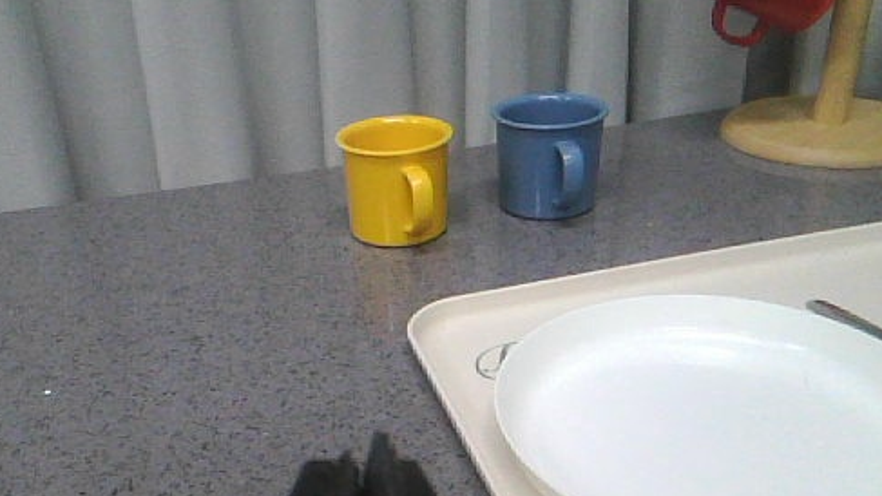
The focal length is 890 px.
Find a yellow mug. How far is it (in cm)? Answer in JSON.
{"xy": [419, 212], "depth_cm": 56.9}
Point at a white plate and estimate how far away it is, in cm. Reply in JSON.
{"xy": [736, 438], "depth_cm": 38.7}
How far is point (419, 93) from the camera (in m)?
0.759
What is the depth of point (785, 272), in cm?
52.1
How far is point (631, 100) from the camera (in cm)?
80.3
